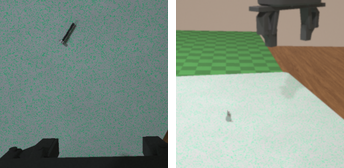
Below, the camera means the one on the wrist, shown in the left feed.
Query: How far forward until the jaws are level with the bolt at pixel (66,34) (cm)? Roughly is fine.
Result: 14 centimeters along the approach axis.
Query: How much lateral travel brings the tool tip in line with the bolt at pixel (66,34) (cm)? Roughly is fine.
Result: 5 centimeters left, more or less.
